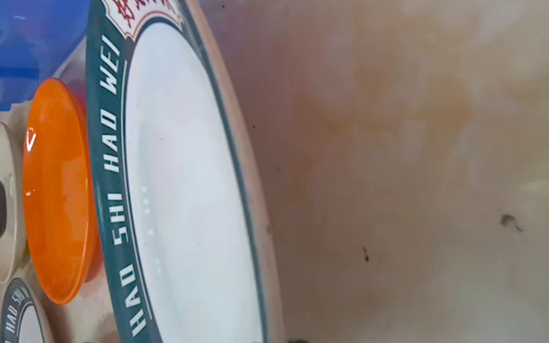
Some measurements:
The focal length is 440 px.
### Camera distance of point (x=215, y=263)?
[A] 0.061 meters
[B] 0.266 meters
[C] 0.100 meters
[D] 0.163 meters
D

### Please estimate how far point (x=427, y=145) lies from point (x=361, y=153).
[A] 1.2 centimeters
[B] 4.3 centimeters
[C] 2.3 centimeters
C

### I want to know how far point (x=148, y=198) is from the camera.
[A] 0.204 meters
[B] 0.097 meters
A

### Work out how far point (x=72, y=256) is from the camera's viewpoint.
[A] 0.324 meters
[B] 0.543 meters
A

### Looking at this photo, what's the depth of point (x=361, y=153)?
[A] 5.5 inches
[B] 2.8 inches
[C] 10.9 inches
A

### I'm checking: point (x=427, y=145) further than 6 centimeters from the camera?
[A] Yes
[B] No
A

